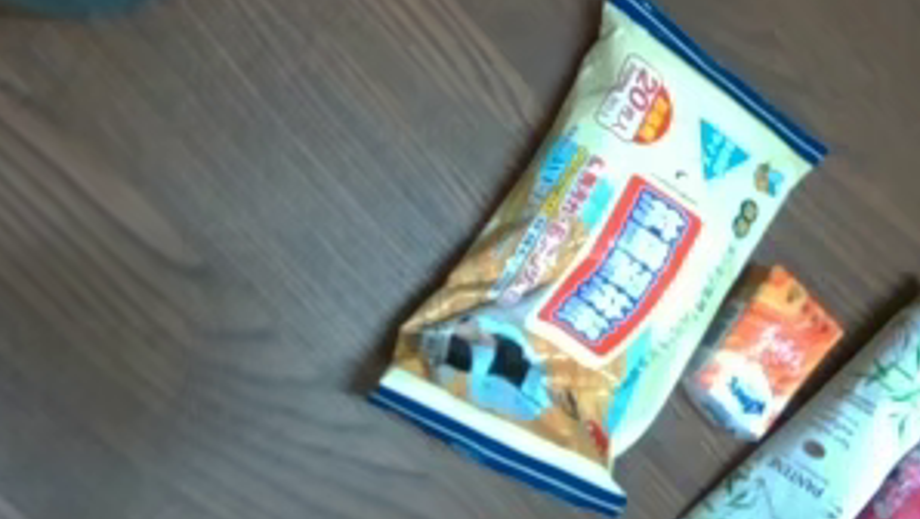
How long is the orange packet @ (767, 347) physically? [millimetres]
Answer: 80 millimetres
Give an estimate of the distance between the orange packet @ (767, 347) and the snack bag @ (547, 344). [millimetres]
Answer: 111 millimetres
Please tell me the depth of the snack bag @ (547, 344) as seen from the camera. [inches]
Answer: 18.4 inches
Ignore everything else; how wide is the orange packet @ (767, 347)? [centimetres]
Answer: 5.3 centimetres
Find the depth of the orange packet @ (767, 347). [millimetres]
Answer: 496 millimetres
